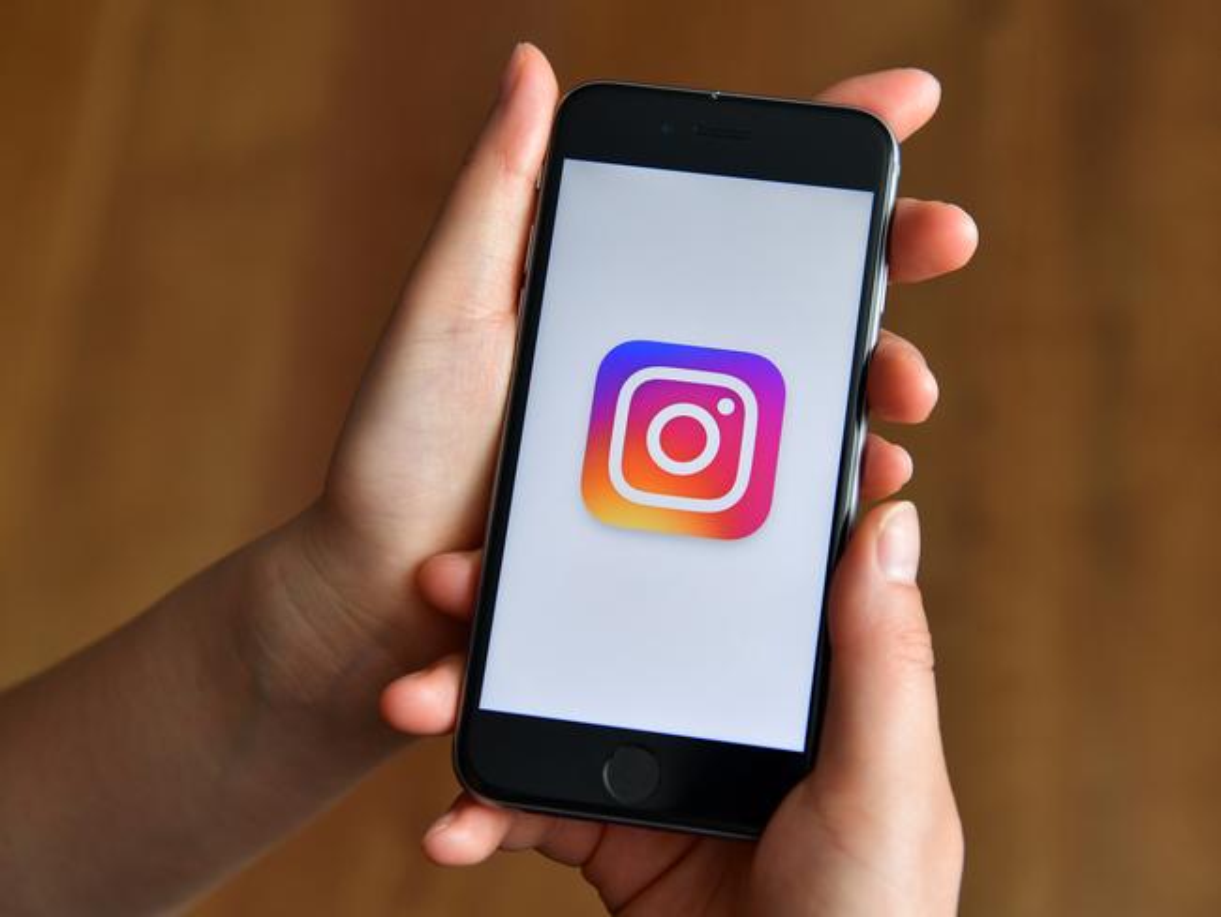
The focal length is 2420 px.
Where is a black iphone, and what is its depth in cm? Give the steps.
Location: (675, 455)
Edges: (618, 816), (737, 100)
Apparent span = √((737 - 618)² + (816 - 100)²) = 726 px
Real span ≈ 13.6 cm
Depth = focal length × real span / apparent span = 2420 × 13.6 / 726 = 45.3 cm
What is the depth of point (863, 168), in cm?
46.1
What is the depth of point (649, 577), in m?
0.450
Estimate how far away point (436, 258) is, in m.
0.474
